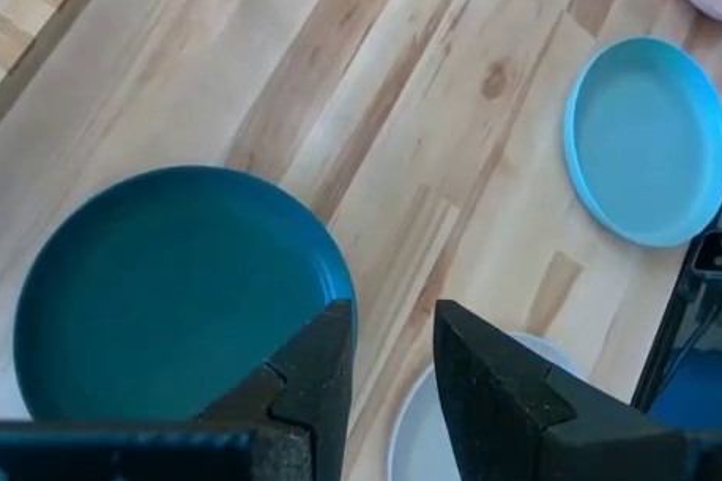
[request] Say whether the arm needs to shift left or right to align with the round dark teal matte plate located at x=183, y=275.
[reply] left
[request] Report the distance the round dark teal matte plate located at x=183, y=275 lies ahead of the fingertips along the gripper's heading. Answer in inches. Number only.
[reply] 8.0
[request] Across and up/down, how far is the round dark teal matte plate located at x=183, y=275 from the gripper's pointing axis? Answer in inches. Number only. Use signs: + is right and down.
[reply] (-4.7, 3.2)
